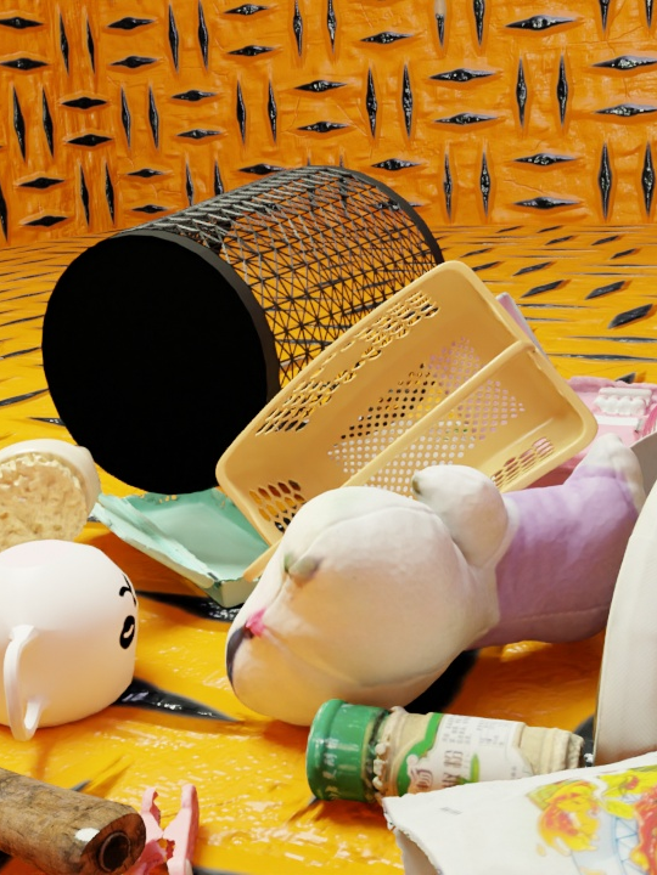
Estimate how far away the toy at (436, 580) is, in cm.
53.2
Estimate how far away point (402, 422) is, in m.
0.543
